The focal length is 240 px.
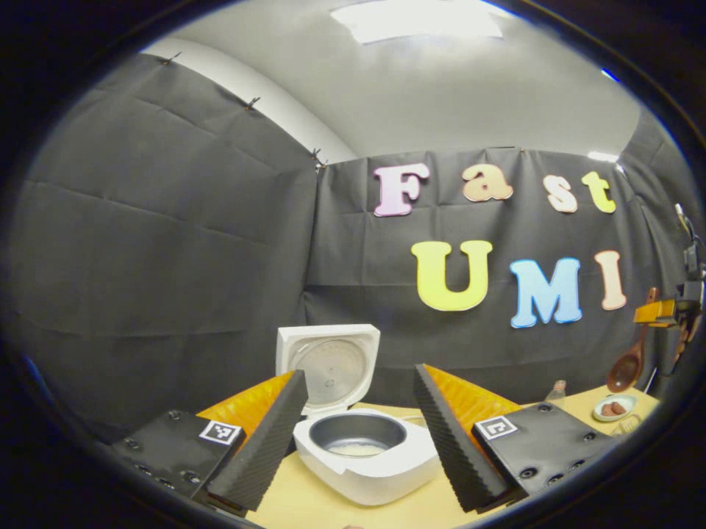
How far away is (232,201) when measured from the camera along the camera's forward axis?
0.82m

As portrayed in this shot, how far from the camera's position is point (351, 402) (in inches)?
20.79

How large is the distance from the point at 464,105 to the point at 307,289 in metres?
2.31

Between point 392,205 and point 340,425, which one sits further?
point 392,205

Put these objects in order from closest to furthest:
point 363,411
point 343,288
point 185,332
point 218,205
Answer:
point 363,411 → point 185,332 → point 218,205 → point 343,288

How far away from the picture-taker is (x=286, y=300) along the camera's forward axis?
105.1cm

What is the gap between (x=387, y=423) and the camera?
1.475 feet

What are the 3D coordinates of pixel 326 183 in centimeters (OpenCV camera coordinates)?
(-16.6, -56.8, 136.3)

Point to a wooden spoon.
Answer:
(626,365)

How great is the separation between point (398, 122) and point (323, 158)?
1.31 metres

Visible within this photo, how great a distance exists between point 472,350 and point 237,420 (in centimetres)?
96.6

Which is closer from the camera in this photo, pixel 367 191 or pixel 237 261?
pixel 237 261

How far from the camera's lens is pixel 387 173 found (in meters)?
1.21

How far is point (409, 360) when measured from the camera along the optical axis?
0.89m

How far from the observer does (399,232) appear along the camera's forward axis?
107.3 cm

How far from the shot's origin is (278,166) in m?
1.08

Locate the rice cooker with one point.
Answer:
[364,459]

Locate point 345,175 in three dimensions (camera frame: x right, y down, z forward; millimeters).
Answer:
(-47, -606, 1324)

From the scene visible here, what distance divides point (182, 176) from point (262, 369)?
2.993ft
